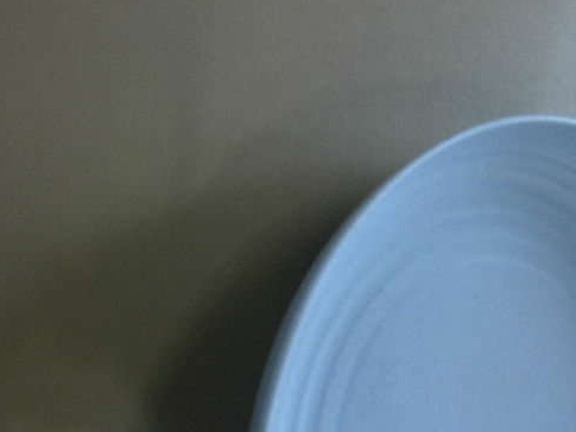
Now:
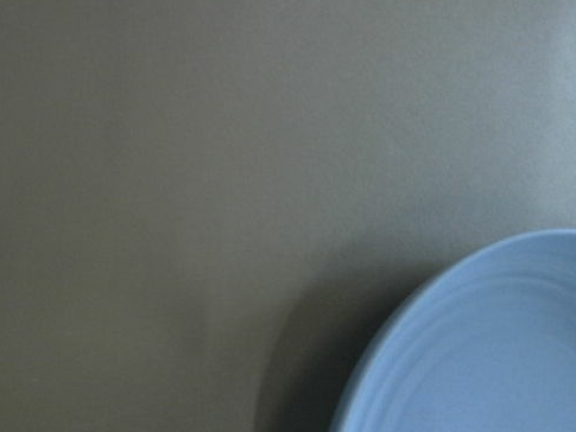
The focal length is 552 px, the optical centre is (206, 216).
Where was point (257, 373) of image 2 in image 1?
[173, 301]
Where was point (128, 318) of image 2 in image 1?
[3, 225]
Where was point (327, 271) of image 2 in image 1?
[266, 179]
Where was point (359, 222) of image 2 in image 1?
[309, 121]
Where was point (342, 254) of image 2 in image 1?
[286, 160]
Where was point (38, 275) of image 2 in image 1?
out of view
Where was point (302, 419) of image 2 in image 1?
[231, 360]
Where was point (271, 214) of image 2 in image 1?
[195, 104]
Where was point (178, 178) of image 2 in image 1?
[72, 51]
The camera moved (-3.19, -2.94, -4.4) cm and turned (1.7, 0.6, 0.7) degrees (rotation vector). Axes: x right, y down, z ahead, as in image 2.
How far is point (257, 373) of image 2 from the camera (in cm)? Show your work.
In image 1: (173, 301)
Lens distortion: small
Without the rotation = (173, 301) rotated by (-1.7, -0.6, -0.7) degrees = (168, 318)
Shift in x = 168 - 257 = -89 px
Pixels from centre = 168 - 206 = -38 px
Depth = (focal length × move right - pixels from centre × move ahead) / shift = (552 × (-3.19) - (-38) × (-4.4)) / (-89) = (-1760.88 - 167.2) / (-89) = -1928.08 / (-89) = 21.7 cm
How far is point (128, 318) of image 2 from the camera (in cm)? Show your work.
In image 1: (3, 225)
Lens distortion: small
Without the rotation = (3, 225) rotated by (-1.7, -0.6, -0.7) degrees = (-4, 244)
Shift in x = -4 - 128 = -132 px
Pixels from centre = -4 - 206 = -210 px
Depth = (focal length × move right - pixels from centre × move ahead) / shift = (552 × (-3.19) - (-210) × (-4.4)) / (-132) = (-1760.88 - 924) / (-132) = -2684.88 / (-132) = 20.3 cm
